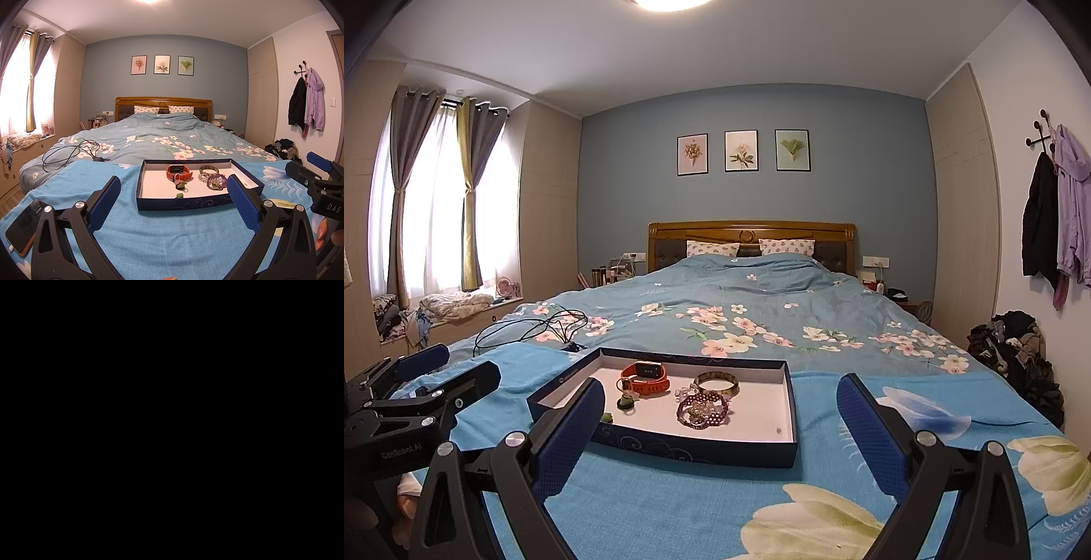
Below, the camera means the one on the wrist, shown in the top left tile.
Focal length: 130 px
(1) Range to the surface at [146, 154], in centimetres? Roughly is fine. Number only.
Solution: 64
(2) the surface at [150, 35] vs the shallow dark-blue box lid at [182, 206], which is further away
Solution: surface at [150, 35]
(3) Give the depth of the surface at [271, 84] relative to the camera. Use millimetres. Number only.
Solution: 1622
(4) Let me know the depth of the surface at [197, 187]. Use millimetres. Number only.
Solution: 314
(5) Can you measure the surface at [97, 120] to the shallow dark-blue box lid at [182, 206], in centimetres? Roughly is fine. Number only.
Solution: 255
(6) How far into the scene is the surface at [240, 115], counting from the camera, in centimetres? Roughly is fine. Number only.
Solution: 250
